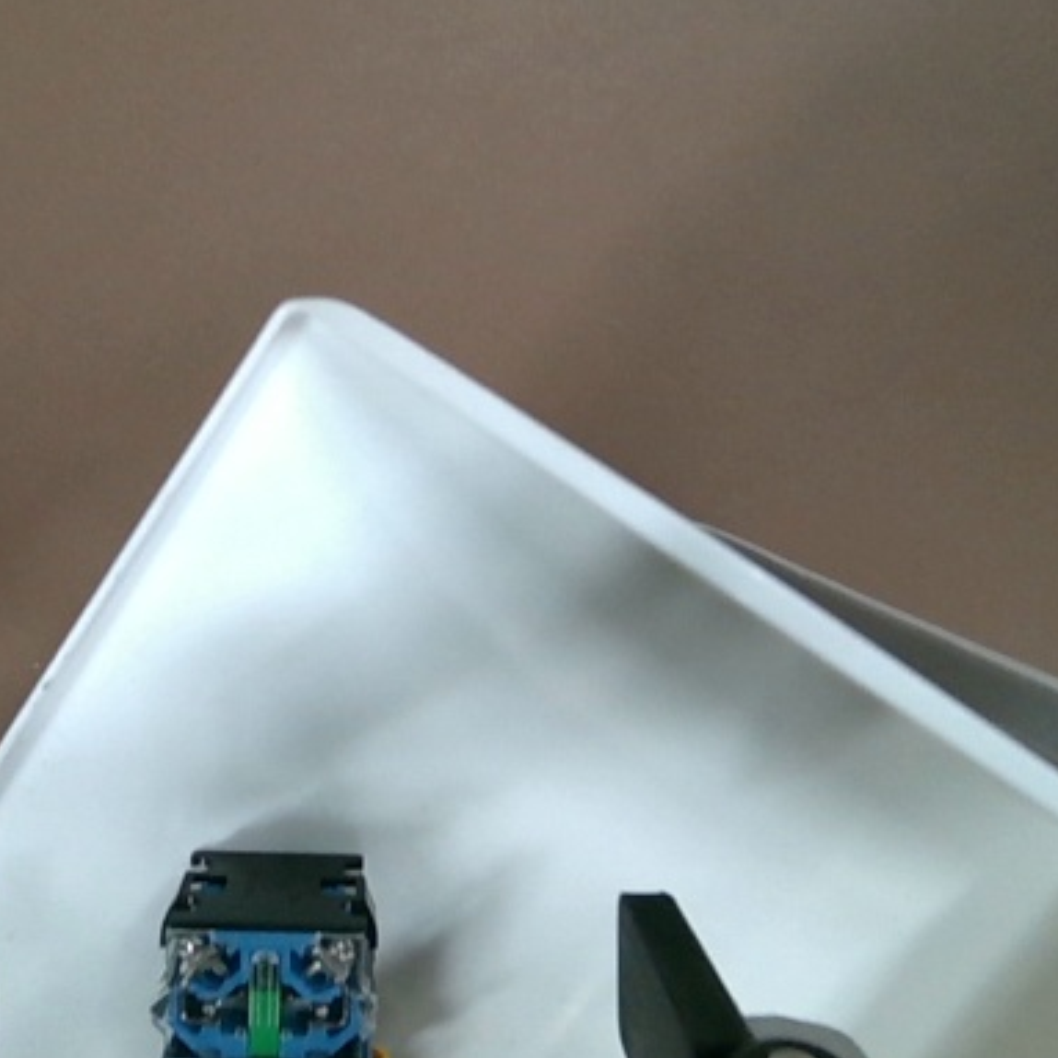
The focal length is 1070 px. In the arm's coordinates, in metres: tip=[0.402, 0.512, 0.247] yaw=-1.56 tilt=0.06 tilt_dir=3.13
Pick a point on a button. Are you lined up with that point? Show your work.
Button: pixel (272, 990)
Spot straight below the gripper: (313, 815)
Error right in the picture ≈ -0.006 m
Error up in the picture ≈ -0.018 m
Picture right, in the arm's axes = (cos(yaw), sin(yaw)) = (cos(-1.56), sin(-1.56)) = (0.011, -1.000)
Picture up, in the arm's axes = (-sin(yaw), cos(yaw)) = (1.000, 0.011)
Move = error right * picture right + error up * picture up = -0.006 * (0.011, -1.000) + (-0.018) * (1.000, 0.011) = (-0.018, 0.006) m
New position = tip + move = (0.402, 0.512) + (-0.018, 0.006) = (0.384, 0.518) m
Length of the move = sqrt((-0.018)^2 + 0.006^2) = 0.019 m
Lined up (within 0.02 m)? 0.019 < 0.02, so yes
